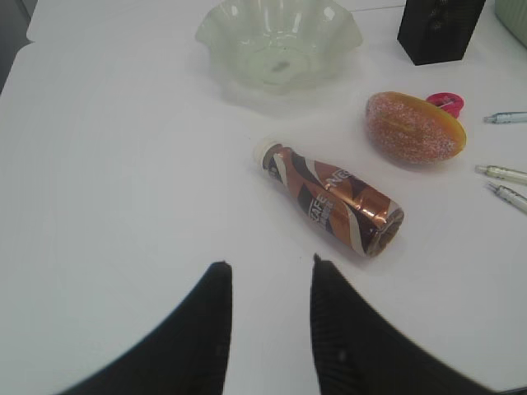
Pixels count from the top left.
Question: Relative to the TCP, is the bottle off to the right?
Answer: Yep

Question: I need the approach-axis distance from the fingertips to the bottle. Measure in cm.
Answer: Looks like 23.5 cm.

Question: What side-to-side motion aligns the claw with the bread in cm?
Answer: Approximately 15.0 cm right.

Question: How far is the bread in front of your fingers, counting only the direction they point in cm?
Answer: Approx. 31.4 cm.

